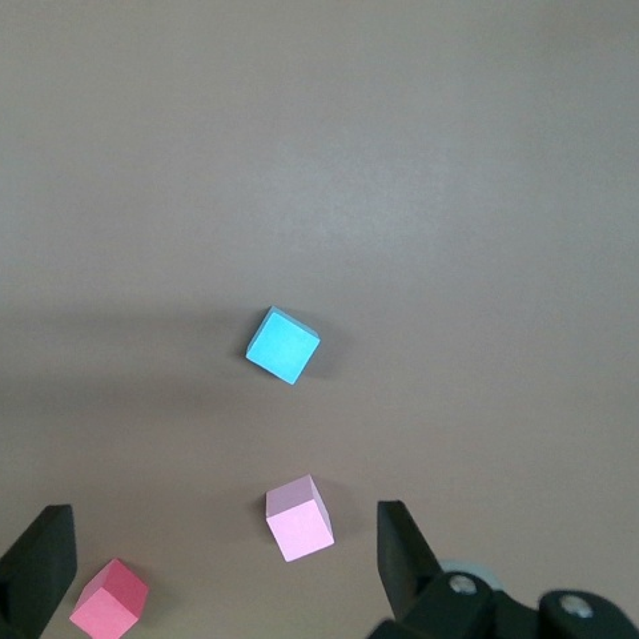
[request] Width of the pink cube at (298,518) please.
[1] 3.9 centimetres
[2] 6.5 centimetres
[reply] 2
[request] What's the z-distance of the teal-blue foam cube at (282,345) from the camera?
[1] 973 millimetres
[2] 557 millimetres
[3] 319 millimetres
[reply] 2
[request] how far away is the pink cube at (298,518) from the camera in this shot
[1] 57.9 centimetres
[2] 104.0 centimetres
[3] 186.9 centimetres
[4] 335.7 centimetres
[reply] 1
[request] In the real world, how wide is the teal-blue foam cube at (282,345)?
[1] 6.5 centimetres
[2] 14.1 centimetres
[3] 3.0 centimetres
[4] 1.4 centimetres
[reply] 1
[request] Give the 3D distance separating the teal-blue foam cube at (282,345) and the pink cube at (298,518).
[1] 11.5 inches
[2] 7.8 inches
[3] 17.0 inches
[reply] 2
